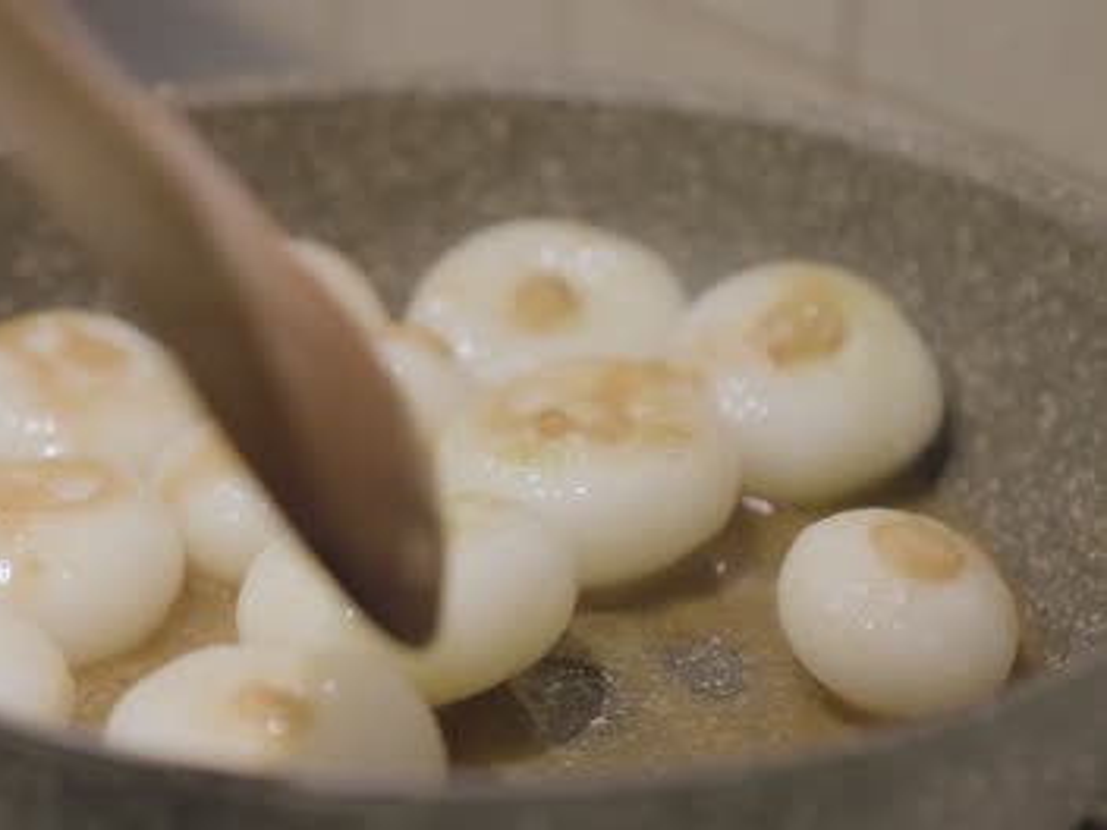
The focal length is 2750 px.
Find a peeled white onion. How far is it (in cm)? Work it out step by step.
Position in the image: (281, 718)
Opposite edges: (117, 702), (441, 737)
Size in pixels = sqrt((441 - 117)**2 + (737 - 702)**2) = 326 px
Real size ~ 5.0 cm
Distance from the camera = focal length * real size / size in pixels = 2750 * 5.0 / 326 = 42.2 cm
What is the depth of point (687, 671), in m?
0.48
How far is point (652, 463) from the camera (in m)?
0.49
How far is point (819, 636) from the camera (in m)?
0.47
